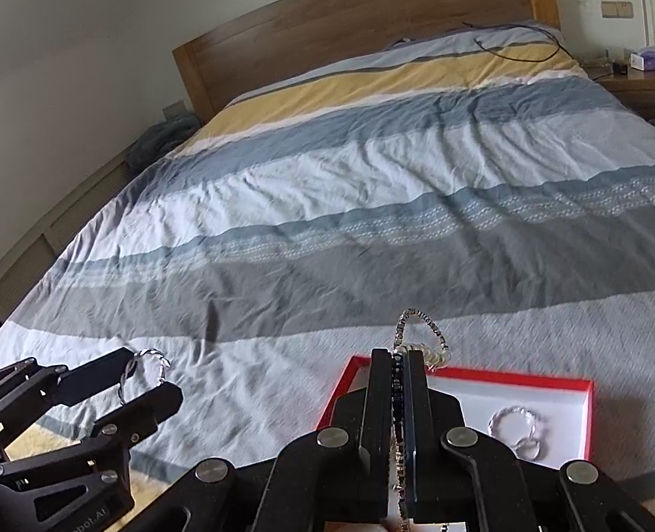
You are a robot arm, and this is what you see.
<question>Where along the depth axis is the point at [428, 492], counting from the camera (m)? Answer in JSON.</question>
<answer>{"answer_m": 0.065}</answer>
<question>Where along the depth axis is the point at [447, 47], counting from the camera (m)? Answer in JSON.</question>
<answer>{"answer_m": 1.201}</answer>
<question>Where along the depth axis is the point at [487, 422], counting from the camera (m)? Answer in JSON.</question>
<answer>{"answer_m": 0.271}</answer>
<question>Where along the depth axis is the point at [174, 318], counting from the camera (m)? Answer in JSON.</question>
<answer>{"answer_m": 0.552}</answer>
<question>Where along the depth axis is the point at [176, 380], counting from the camera (m)? Answer in JSON.</question>
<answer>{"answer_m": 0.447}</answer>
<question>Where along the depth axis is the point at [282, 518], counting from the camera (m)? Answer in JSON.</question>
<answer>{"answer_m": 0.057}</answer>
<question>Now find how far the point at [282, 518] is from the point at [487, 422]. Use m. Answer in JSON.</question>
<answer>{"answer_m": 0.266}</answer>
<question>how far the point at [428, 492] from the point at [176, 380]
Use m. Answer in JSON.</question>
<answer>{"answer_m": 0.447}</answer>
